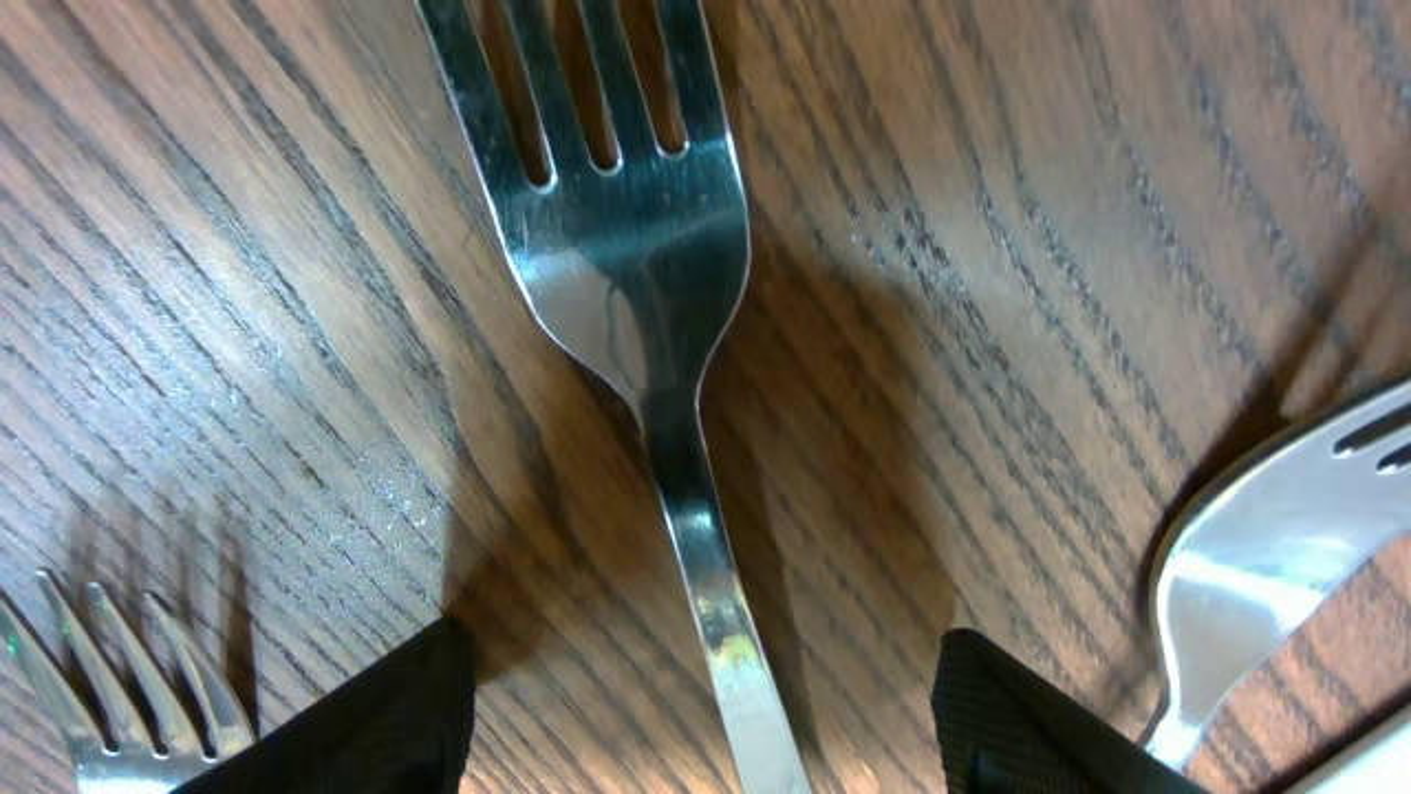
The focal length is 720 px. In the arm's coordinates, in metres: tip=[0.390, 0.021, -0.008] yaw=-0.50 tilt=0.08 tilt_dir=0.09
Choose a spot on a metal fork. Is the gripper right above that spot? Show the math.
Metal fork: at (625, 234)
Spot straight below the gripper: (700, 644)
Offset right in the picture ≈ -0.008 m
Offset up in the picture ≈ 0.055 m
Picture right, in the arm's axes = (cos(yaw), sin(yaw)) = (cos(-0.50), sin(-0.50)) = (0.878, -0.479)
Picture up, in the arm's axes = (-sin(yaw), cos(yaw)) = (0.479, 0.878)
Move = offset right · picture right + offset up · picture up = -0.008 · (0.878, -0.479) + 0.055 · (0.479, 0.878) = (0.019, 0.052) m
Target = tip + move = (0.390, 0.021) + (0.019, 0.052) = (0.409, 0.073) m
Length of the move = √(0.019² + 0.052²) = 0.055 m
Lined up (within 0.02 m)? 0.055 ≥ 0.02, so no
